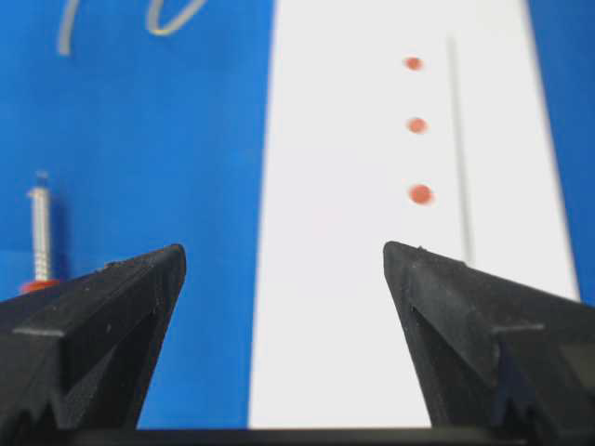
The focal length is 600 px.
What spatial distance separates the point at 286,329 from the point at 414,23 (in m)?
0.299

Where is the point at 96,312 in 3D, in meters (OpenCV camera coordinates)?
(-0.031, 0.013, 0.095)

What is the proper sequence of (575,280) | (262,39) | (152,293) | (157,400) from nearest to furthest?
(152,293) → (157,400) → (575,280) → (262,39)

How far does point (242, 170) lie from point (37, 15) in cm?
22.6

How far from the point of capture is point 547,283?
424 mm

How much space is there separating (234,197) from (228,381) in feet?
0.440

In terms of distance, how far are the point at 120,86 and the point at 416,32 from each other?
253mm

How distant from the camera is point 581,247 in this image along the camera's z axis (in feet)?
1.447

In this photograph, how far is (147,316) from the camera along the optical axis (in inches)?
5.07

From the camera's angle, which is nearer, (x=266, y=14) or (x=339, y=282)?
(x=339, y=282)

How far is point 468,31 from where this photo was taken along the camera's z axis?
52.8cm

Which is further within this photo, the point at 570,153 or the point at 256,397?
the point at 570,153

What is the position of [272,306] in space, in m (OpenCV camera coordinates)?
(-0.014, 0.050, 0.402)

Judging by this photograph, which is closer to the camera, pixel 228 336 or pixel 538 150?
pixel 228 336

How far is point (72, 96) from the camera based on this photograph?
0.471 metres

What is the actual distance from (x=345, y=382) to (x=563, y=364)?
31.6 cm

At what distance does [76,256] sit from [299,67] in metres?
0.232

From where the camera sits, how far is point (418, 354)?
135 mm

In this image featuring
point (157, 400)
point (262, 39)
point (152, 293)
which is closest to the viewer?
point (152, 293)

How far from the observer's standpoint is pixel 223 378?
1.255ft

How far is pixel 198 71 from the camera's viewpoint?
0.491 meters

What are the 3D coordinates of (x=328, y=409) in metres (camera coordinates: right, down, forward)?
(0.022, 0.111, 0.376)

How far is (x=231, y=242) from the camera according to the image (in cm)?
42.7
